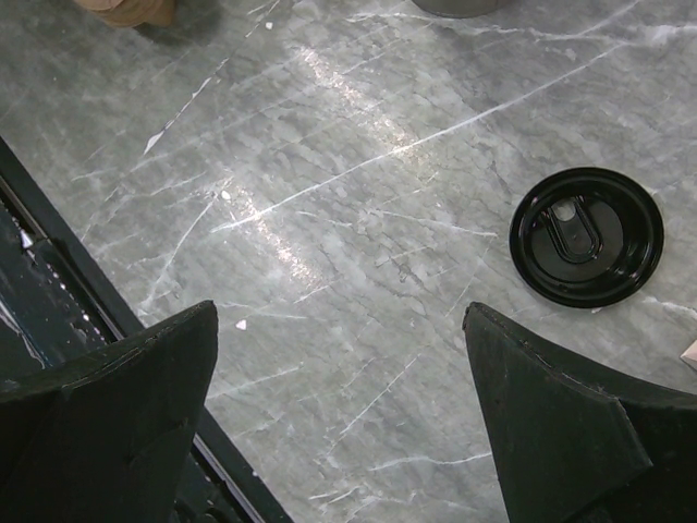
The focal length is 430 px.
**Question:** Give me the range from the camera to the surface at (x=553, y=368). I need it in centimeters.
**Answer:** 8.7 cm

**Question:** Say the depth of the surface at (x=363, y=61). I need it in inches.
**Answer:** 12.9 in

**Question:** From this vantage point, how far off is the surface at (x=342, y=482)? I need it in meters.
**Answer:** 0.328 m

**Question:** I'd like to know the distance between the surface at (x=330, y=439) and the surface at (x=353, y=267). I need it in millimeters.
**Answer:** 134 mm

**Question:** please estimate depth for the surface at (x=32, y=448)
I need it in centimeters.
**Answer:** 6.5 cm

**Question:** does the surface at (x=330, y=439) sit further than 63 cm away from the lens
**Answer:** no

